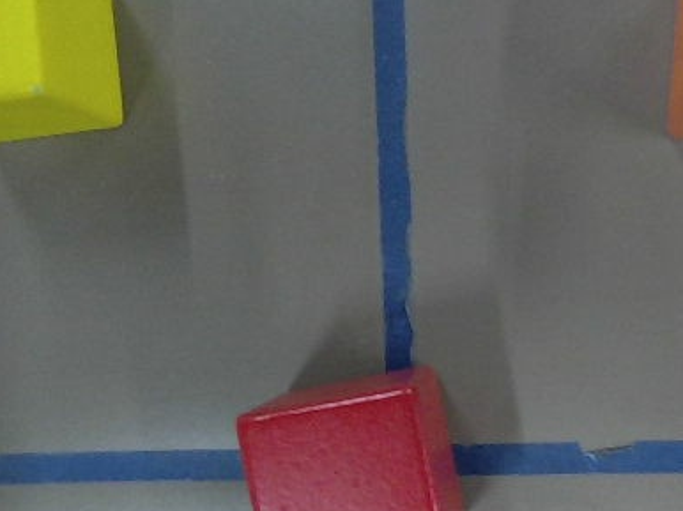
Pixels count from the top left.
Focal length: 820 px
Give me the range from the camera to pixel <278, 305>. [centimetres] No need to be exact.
I'd estimate 26 centimetres.
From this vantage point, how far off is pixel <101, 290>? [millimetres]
275 millimetres, roughly.
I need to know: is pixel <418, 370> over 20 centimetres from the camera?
Yes.
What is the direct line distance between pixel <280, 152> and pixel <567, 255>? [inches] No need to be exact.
roughly 4 inches
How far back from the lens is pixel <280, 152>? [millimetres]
264 millimetres.
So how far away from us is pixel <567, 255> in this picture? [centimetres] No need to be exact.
The depth is 25 centimetres.
